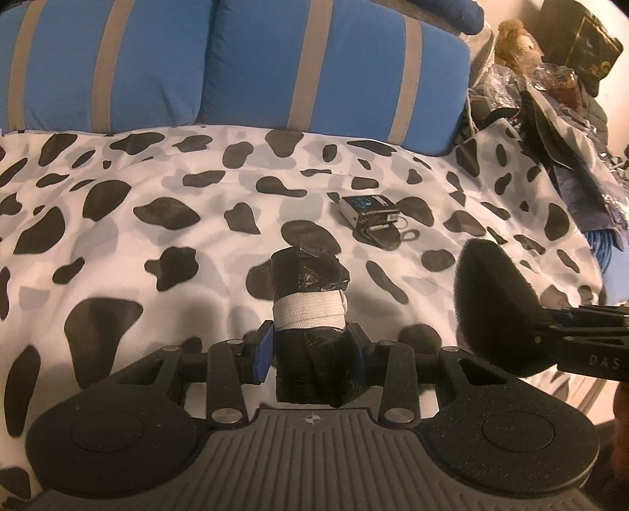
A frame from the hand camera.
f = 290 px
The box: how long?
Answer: 0.081 m
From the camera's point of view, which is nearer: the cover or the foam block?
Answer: The foam block
